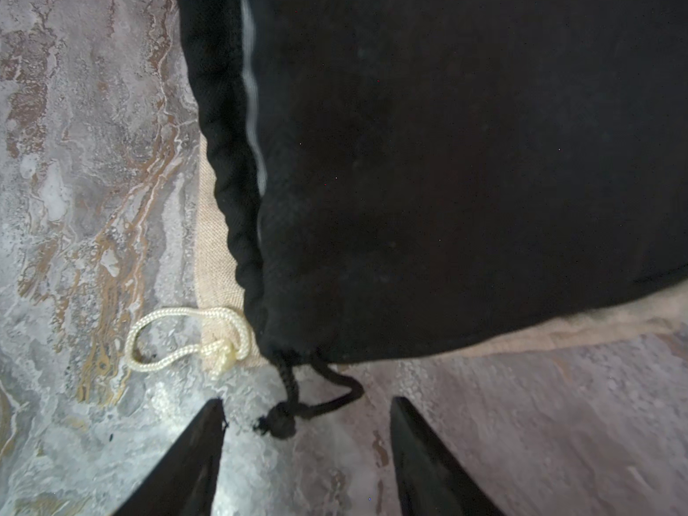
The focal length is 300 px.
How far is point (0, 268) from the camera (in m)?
0.16
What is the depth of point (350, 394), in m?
0.13
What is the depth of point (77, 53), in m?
0.21
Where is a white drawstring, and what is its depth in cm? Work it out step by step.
Pixel: (224, 351)
Edges: (125, 342), (254, 342)
Size in pixels = 254 - 125 = 129 px
Actual size ≈ 6.4 cm
Distance from the camera = focal length · actual size / size in pixels = 300 · 6.4 / 129 = 14.9 cm
